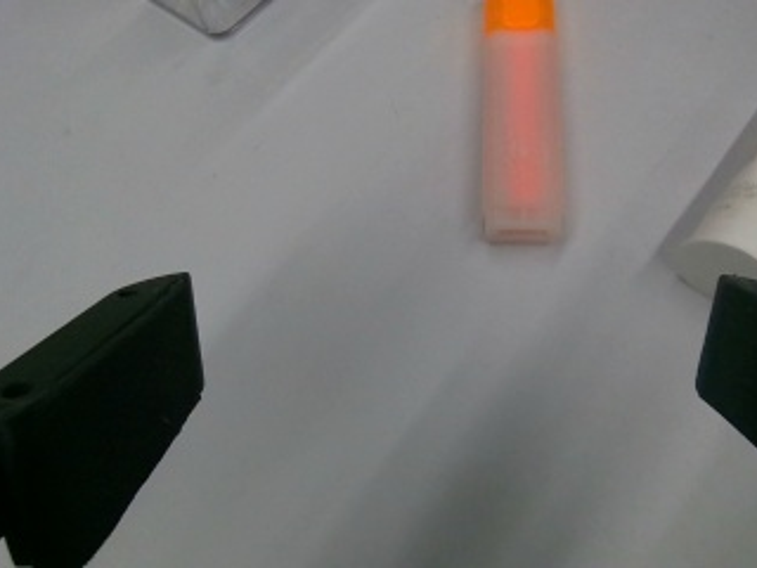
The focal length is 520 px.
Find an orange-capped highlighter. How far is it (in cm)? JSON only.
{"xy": [521, 152], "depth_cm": 16.8}
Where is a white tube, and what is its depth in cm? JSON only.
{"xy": [741, 242], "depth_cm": 13.8}
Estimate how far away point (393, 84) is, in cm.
20.5
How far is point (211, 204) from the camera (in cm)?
19.2
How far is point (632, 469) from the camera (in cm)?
14.3
